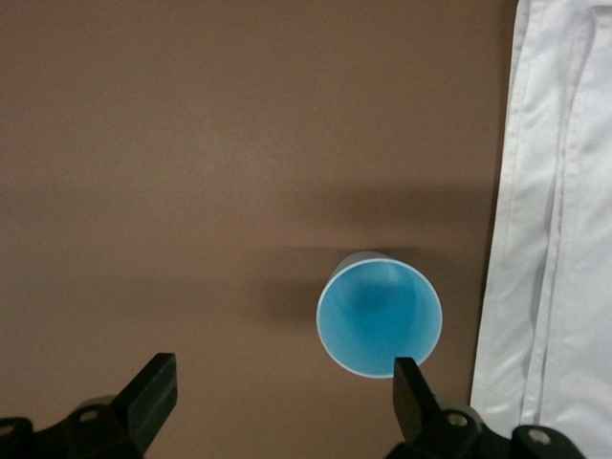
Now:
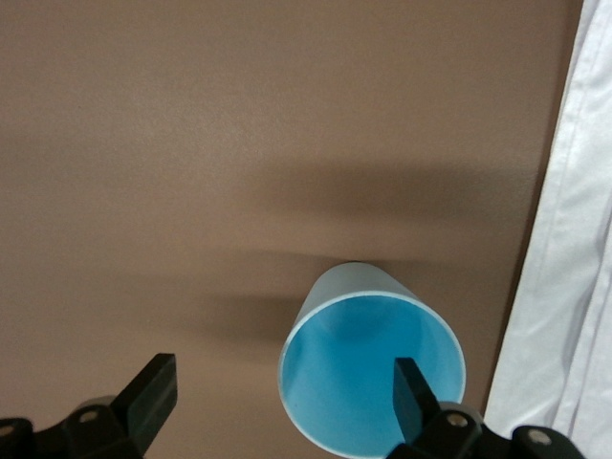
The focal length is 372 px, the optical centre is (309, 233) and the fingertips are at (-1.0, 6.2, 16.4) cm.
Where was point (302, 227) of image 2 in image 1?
[323, 227]
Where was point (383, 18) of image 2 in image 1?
[373, 75]
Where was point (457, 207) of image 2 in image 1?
[438, 204]
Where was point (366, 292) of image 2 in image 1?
[375, 259]
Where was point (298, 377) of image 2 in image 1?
[329, 328]
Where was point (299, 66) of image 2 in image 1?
[314, 112]
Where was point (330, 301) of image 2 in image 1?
[347, 268]
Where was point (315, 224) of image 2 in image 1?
[333, 225]
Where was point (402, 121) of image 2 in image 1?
[391, 146]
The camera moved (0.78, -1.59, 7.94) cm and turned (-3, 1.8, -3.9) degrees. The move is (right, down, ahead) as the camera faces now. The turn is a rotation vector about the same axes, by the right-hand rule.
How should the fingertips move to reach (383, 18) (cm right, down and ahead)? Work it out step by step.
In image 1: (373, 75)
Lens distortion: small
Corrected for the turn = (373, 75) rotated by (3, -1.8, 3.9) degrees = (374, 57)
Disparity in y = 57 - 18 = 39 px
Pixels from centre = 57 - 233 = -176 px
Depth = (focal length × move down - pixels from centre × move ahead) / disparity = (372 × (-1.59) - (-176) × 7.94) / 39 = (-591.48 - (-1397.44)) / 39 = 805.96 / 39 = 20.7 cm
Right of the camera ≈ 4.2 cm
Down from the camera ≈ -12.1 cm
From the fingertips = (right, down, depth) - fingertips = (4.2, -12.1, 20.7) - (-1.0, 6.2, 16.4) = (5.2, -18.3, 4.3) cm
Would closing now pinch that exact spot? no
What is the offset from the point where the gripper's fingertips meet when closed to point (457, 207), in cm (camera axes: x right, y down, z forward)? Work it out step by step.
In image 1: (438, 204)
Lens distortion: small
Corrected for the turn = (438, 204) rotated by (3, -1.8, 3.9) degrees = (428, 193)
Disparity in x = 428 - 457 = -29 px
Pixels from centre = 428 - 309 = 119 px
Depth = (focal length × move right - pixels from centre × move ahead) / disparity = (372 × 0.78 - 119 × 7.94) / (-29) = (290.16 - 944.86) / (-29) = -654.7 / (-29) = 22.6 cm
Right of the camera = (x - centre x) × depth / focal length = (457 - 309) × 22.6 / 372 = 9.0 cm
Down from the camera = (y - centre y) × depth / focal length = (207 - 233) × 22.6 / 372 = -1.6 cm
From the fingertips = (right, down, depth) - fingertips = (9.0, -1.6, 22.6) - (-1.0, 6.2, 16.4) = (10.0, -7.8, 6.2) cm
Would closing now pinch that exact spot? no
